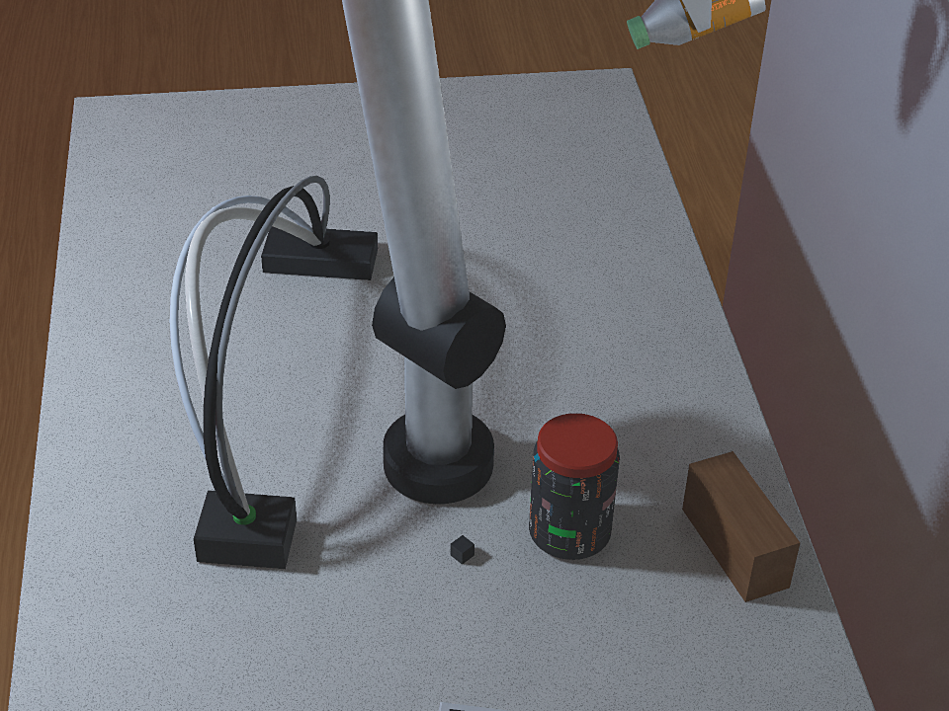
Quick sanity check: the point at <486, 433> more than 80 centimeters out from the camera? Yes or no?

yes

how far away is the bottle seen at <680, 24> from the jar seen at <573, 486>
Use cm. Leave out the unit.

47

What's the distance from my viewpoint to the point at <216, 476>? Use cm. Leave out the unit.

144

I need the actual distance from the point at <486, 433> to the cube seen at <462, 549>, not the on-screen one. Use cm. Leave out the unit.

14

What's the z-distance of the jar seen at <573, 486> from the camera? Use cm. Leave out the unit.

144

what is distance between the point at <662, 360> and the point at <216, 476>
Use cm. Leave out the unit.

54

